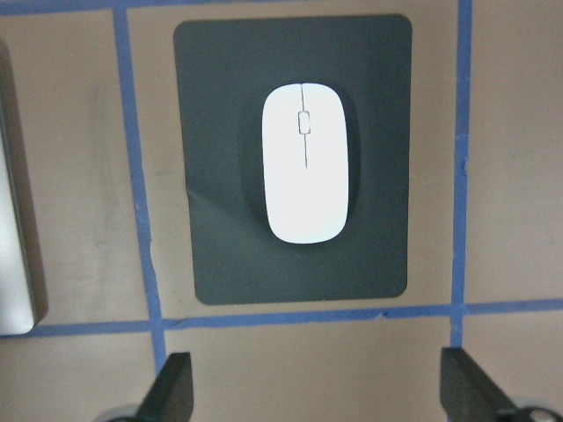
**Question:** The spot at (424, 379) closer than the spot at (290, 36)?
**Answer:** No.

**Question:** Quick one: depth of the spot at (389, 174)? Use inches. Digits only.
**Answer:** 12.0

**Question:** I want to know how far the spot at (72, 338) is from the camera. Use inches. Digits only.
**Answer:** 12.8

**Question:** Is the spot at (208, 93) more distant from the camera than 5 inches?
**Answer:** Yes.

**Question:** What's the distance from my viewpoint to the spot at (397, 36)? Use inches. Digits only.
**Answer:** 11.3

